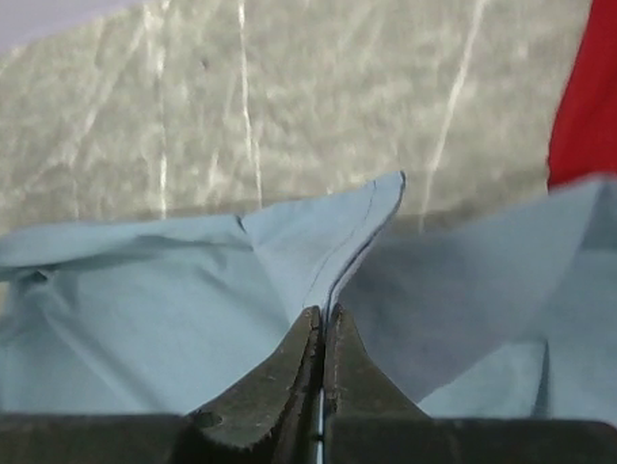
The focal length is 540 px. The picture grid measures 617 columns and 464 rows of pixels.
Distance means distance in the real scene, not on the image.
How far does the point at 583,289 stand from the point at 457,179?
0.337ft

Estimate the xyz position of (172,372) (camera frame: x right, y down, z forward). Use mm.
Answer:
(-112, 117, 445)

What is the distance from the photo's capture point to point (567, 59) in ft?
1.03

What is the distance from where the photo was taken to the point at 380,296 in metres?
0.34

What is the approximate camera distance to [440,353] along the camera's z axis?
315 mm

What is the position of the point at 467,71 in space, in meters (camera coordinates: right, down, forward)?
(0.105, -0.106, 0.350)

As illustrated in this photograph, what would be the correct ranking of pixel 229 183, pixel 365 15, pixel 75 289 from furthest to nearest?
pixel 75 289
pixel 229 183
pixel 365 15

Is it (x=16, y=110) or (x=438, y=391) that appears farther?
(x=16, y=110)

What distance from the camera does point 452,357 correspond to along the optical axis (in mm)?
311

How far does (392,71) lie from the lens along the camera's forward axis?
381 mm

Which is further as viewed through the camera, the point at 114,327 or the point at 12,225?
the point at 12,225

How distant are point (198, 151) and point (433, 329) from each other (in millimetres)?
264

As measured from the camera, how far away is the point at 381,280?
0.34 meters

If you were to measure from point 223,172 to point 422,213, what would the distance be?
0.603 feet

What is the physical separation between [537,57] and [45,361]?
1.704ft

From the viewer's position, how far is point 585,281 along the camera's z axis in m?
0.29

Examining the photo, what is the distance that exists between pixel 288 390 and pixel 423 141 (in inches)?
11.64

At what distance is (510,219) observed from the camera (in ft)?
1.00

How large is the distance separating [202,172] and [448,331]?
0.26m

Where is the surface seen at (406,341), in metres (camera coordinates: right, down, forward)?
(0.061, 0.068, 0.327)

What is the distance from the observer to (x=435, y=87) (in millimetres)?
360

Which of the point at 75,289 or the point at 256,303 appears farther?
the point at 75,289

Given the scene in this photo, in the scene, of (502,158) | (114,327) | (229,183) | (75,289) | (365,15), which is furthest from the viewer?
(75,289)
